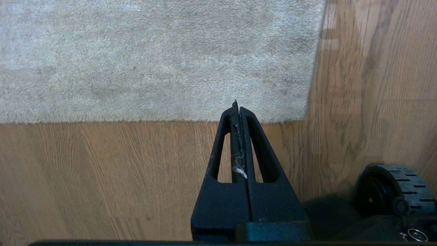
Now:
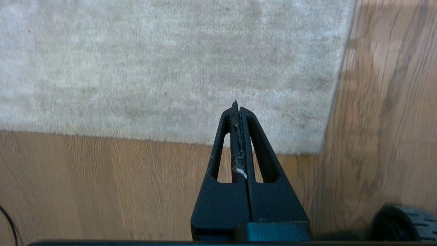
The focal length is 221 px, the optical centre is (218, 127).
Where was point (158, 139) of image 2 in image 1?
[132, 120]
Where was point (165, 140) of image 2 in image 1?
[140, 119]
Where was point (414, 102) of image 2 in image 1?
[396, 58]
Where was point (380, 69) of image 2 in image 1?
[362, 25]
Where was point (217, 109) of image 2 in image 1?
[193, 80]
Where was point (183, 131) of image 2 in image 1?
[159, 108]
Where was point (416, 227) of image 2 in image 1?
[399, 182]
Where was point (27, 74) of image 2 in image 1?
out of view
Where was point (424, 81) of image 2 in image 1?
[406, 34]
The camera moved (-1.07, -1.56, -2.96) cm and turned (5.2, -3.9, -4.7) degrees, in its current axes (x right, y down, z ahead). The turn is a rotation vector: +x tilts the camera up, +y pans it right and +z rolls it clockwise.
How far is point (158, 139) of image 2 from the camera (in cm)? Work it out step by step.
Same point in image 1: (132, 120)
Lens distortion: small
Without the rotation = (132, 120) rotated by (-5.2, 3.9, 4.7) degrees = (149, 134)
Shift in x = 149 - 158 = -9 px, too small to triangulate
Depth by eye: about 51.8 cm
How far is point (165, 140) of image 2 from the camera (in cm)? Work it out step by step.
Same point in image 1: (140, 119)
Lens distortion: small
Without the rotation = (140, 119) rotated by (-5.2, 3.9, 4.7) degrees = (157, 133)
Shift in x = 157 - 165 = -8 px, too small to triangulate
Depth by eye: about 51.5 cm
